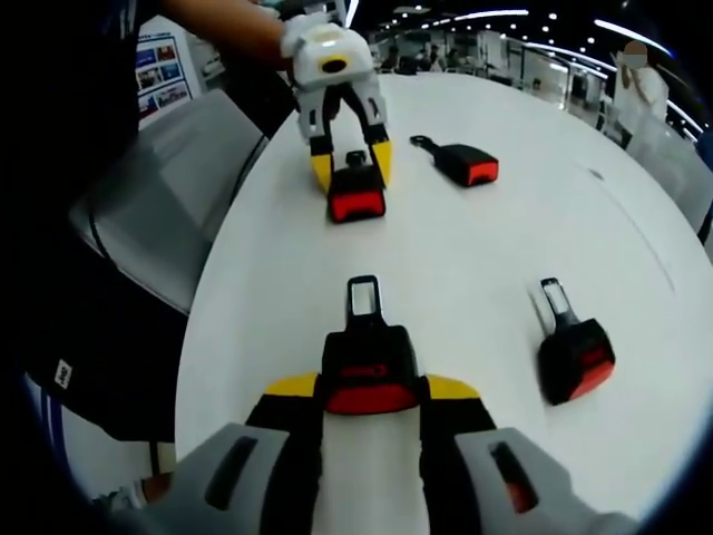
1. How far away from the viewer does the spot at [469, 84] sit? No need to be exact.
76 cm
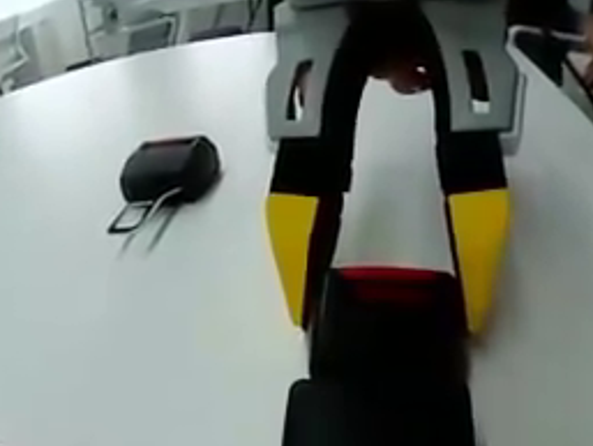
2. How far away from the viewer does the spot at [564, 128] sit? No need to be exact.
33 cm
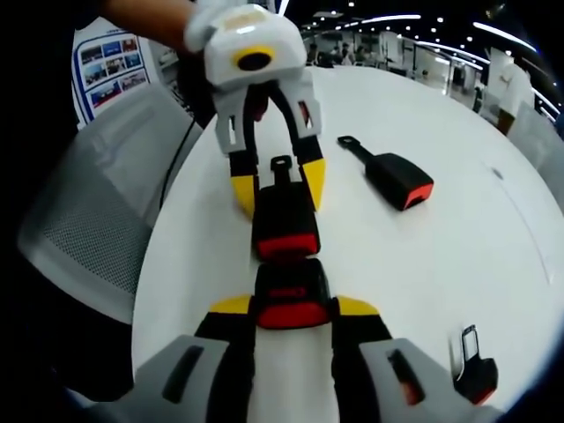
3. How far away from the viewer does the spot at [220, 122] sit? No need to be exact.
14 cm
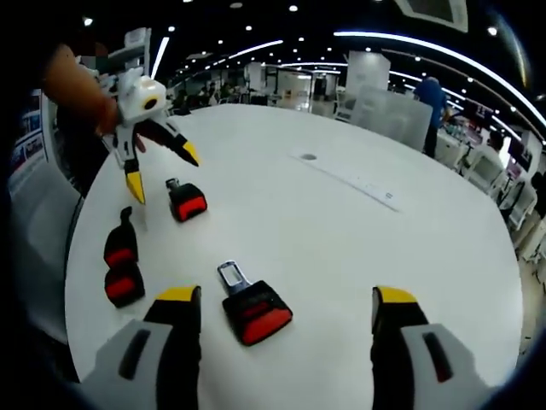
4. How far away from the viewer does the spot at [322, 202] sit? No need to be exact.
30 cm
